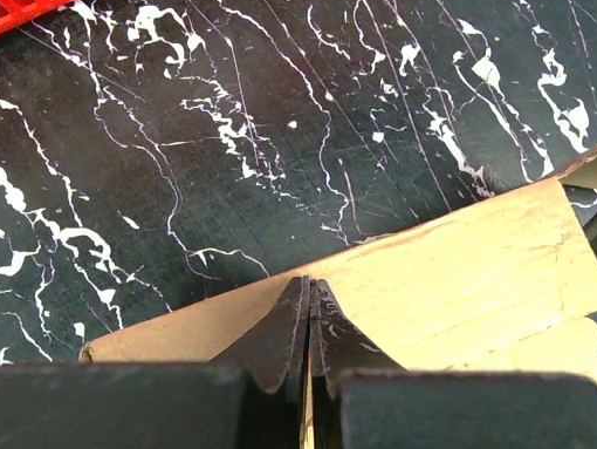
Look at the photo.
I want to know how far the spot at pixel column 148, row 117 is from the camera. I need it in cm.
25.3cm
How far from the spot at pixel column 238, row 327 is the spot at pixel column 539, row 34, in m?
0.258m
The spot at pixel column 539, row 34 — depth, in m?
0.275m
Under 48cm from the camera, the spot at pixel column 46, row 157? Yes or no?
yes
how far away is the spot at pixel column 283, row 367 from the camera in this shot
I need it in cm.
7.7cm
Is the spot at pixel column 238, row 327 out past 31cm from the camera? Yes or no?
no
